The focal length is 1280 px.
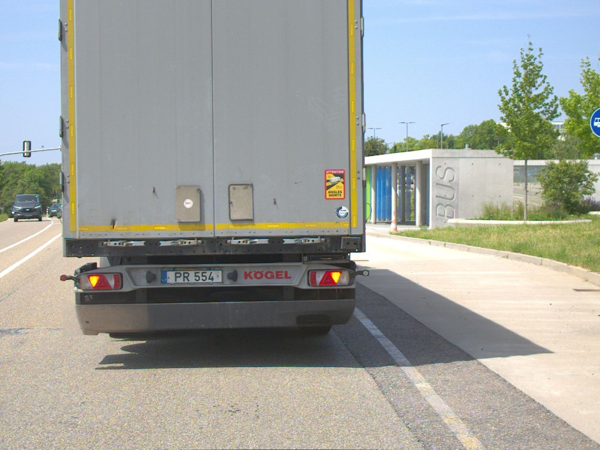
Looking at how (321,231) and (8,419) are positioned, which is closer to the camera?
(8,419)

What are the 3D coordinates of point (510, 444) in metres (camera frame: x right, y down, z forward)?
(1.28, 1.33, 7.86)

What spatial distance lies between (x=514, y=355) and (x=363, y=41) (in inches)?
136

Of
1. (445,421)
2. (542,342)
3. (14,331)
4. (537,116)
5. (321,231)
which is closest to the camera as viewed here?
(445,421)

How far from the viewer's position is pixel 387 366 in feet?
37.0

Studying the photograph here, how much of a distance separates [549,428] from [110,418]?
2938 mm

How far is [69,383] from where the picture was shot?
33.7ft

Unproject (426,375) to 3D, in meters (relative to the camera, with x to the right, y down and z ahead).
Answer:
(1.06, 1.25, 10.74)

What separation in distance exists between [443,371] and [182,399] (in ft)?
8.08

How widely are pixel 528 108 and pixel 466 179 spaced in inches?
251

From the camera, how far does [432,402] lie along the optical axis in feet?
31.1

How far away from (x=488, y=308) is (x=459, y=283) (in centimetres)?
466

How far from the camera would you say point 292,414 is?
8.84 meters

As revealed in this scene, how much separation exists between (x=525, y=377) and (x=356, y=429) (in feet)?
9.06

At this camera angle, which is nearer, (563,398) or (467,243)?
(563,398)

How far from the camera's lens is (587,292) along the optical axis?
19875 mm

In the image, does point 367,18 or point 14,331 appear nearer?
point 367,18

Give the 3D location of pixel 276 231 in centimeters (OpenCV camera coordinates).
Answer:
(-19, 5, 1050)

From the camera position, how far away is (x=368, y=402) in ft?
31.2

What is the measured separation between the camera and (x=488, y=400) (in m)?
9.42

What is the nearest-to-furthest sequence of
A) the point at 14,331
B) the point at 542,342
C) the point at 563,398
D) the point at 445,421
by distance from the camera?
the point at 445,421, the point at 563,398, the point at 542,342, the point at 14,331

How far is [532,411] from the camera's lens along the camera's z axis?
901cm

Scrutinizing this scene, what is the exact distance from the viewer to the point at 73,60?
10420mm
